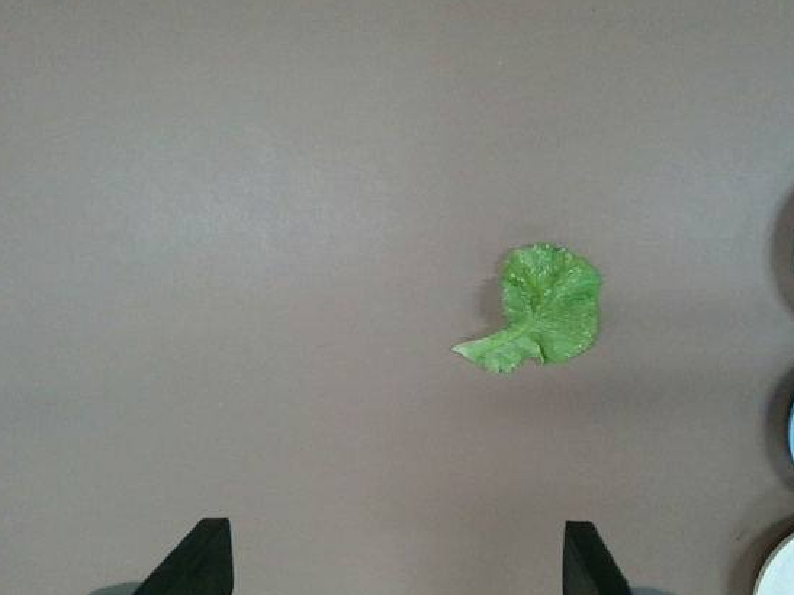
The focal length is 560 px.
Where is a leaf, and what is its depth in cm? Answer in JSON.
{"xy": [552, 286], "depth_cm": 59.4}
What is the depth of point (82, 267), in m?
0.604
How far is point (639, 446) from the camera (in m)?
0.635
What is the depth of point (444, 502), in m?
0.644
